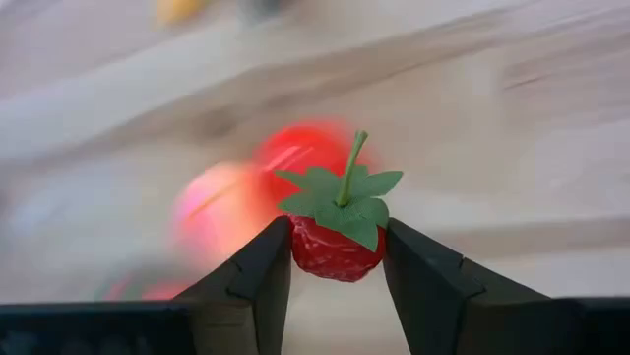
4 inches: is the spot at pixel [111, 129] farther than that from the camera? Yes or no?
yes

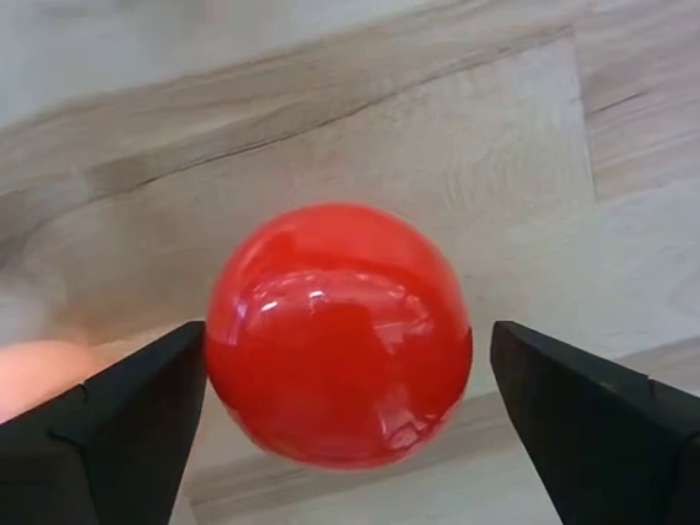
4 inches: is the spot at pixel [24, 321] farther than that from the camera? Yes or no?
yes

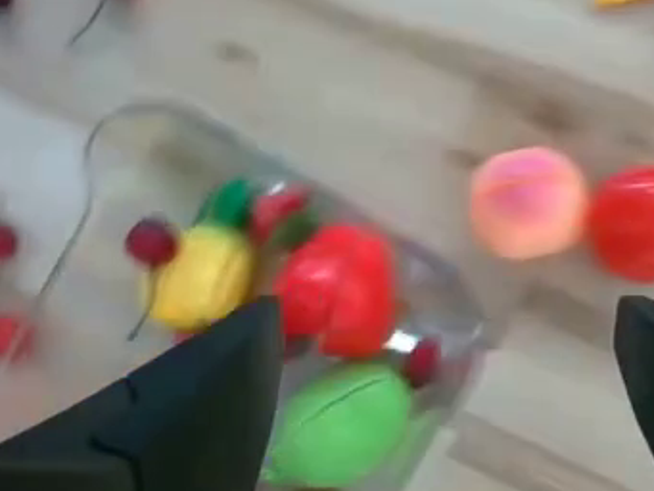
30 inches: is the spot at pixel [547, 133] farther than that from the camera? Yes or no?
no

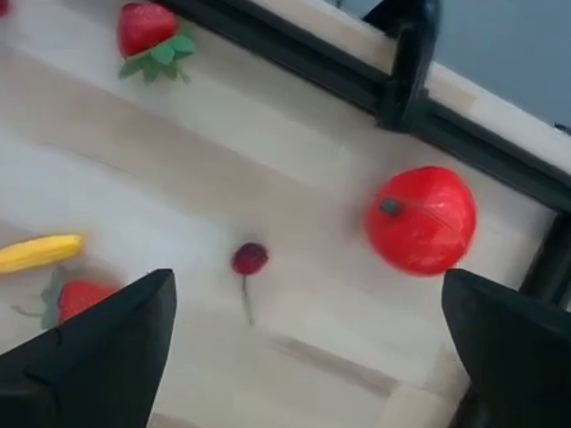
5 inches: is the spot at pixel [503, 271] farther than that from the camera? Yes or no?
yes

